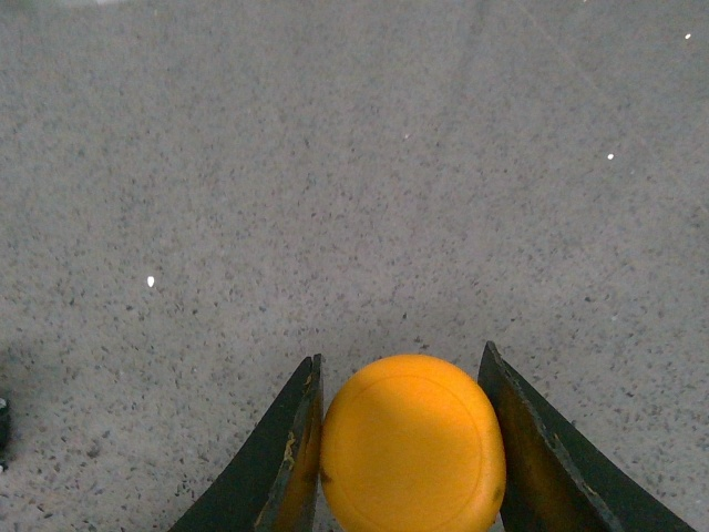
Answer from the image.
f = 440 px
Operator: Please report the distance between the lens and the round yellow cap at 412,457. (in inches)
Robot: The round yellow cap at 412,457 is at a depth of 3.1 inches.
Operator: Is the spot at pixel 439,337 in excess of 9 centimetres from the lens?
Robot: Yes.
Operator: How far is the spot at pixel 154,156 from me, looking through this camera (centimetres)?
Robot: The spot at pixel 154,156 appears at a camera distance of 26.5 centimetres.
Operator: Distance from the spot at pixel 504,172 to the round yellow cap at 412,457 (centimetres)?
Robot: Between the round yellow cap at 412,457 and the spot at pixel 504,172, the distance is 23.5 centimetres.
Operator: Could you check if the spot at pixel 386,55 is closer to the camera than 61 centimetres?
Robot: Yes.
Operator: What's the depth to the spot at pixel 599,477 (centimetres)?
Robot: The spot at pixel 599,477 has a depth from the camera of 6.5 centimetres.
